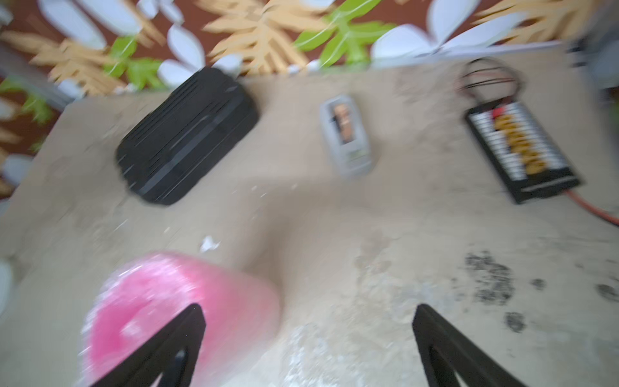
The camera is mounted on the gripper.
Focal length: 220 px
The black connector board at (522, 151) or the black oval padded case at (187, 134), which one's closer?
Options: the black oval padded case | the black connector board
Answer:
the black connector board
Depth ordering question: pixel (132, 272) in front of pixel (545, 19) relative to the camera?
Options: No | Yes
Answer:
Yes
Along the viewing direction, how far away is pixel (443, 132)?
Options: 0.332 m | 0.171 m | 0.645 m | 1.251 m
Answer:
0.332 m
Tell which is farther away: pixel (292, 367) or pixel (236, 83).
Options: pixel (236, 83) | pixel (292, 367)
Answer:
pixel (236, 83)
Tell me the distance between the camera and the grey tape dispenser at (347, 140).
Options: 0.321 m | 1.295 m | 0.644 m
Answer:
0.321 m
